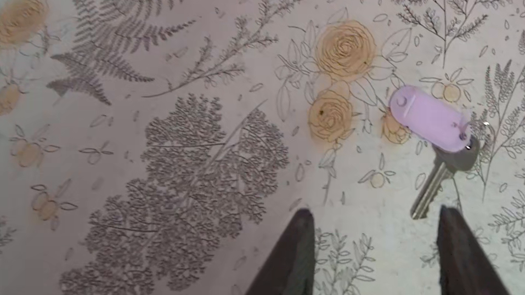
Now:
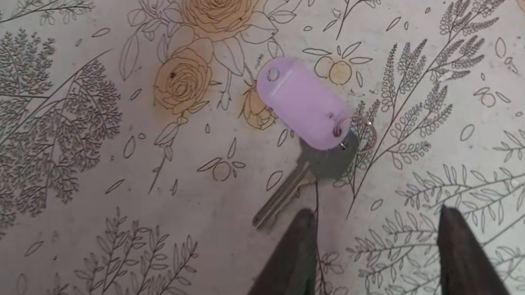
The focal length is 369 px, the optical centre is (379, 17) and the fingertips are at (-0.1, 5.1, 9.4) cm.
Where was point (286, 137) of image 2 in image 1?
[421, 147]
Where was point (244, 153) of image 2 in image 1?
[392, 164]
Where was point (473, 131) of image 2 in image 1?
out of view
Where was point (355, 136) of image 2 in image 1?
[475, 138]
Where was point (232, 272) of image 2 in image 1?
[404, 256]
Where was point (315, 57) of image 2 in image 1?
[430, 84]
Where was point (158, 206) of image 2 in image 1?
[333, 215]
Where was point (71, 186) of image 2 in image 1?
[259, 209]
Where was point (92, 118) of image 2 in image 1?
[264, 154]
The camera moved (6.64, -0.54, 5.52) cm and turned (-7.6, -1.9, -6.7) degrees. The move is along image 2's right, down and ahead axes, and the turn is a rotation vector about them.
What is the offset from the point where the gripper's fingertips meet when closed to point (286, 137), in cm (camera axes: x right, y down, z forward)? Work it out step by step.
Same point in image 1: (421, 147)
Lens distortion: small
With the camera's turn undone = (421, 147) rotated by (7.6, 1.9, 6.7) degrees = (419, 99)
Disparity in x = 419 - 286 = 133 px
Pixels from centre = 419 - 379 = 40 px
Depth = (focal length * move right - pixels from centre * move ahead) / disparity = (369 * 6.64 - 40 * 5.52) / 133 = (2450.16 - 220.8) / 133 = 2229.36 / 133 = 16.8 cm
Right of the camera ≈ -4.2 cm
Down from the camera ≈ 5.1 cm
From the fingertips = (right, down, depth) - fingertips = (-4.2, 5.1, 16.8) - (-0.1, 5.1, 9.4) = (-4.1, 0.0, 7.4) cm
Between the fingers? no
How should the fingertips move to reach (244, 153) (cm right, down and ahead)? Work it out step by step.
Same point in image 1: (392, 164)
Lens distortion: small
With the camera's turn undone = (392, 164) rotated by (7.6, 1.9, 6.7) degrees = (390, 111)
Disparity in x = 390 - 244 = 146 px
Pixels from centre = 390 - 379 = 11 px
Depth = (focal length * move right - pixels from centre * move ahead) / disparity = (369 * 6.64 - 11 * 5.52) / 146 = (2450.16 - 60.72) / 146 = 2389.44 / 146 = 16.4 cm
Right of the camera ≈ -6.0 cm
Down from the camera ≈ 5.7 cm
From the fingertips = (right, down, depth) - fingertips = (-6.0, 5.7, 16.4) - (-0.1, 5.1, 9.4) = (-5.9, 0.6, 7.0) cm
Between the fingers? no
